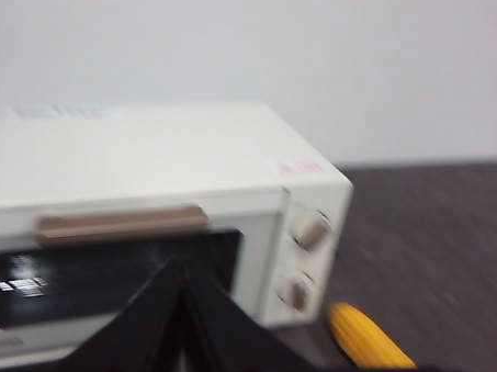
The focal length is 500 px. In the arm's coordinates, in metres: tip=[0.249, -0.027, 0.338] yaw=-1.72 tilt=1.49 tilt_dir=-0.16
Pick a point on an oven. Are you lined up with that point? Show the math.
Oven: at (117, 194)
Spot straight below the gripper: below the picture
Offset right in the picture ≈ -0.042 m
Offset up in the picture ≈ 0.254 m
Picture right, in the arm's axes = (cos(yaw), sin(yaw)) = (cos(-1.72), sin(-1.72)) = (-0.149, -0.989)
Picture up, in the arm's axes = (-sin(yaw), cos(yaw)) = (0.989, -0.149)
Move = offset right * picture right + offset up * picture up = -0.042 * (-0.149, -0.989) + 0.254 * (0.989, -0.149) = (0.257, 0.004) m
New position = tip + move = (0.249, -0.027) + (0.257, 0.004) = (0.506, -0.023) m
Distance to move = sqrt(0.257^2 + 0.004^2) = 0.257 m
Lined up (within 0.02 m)? 0.257 >= 0.02, so no
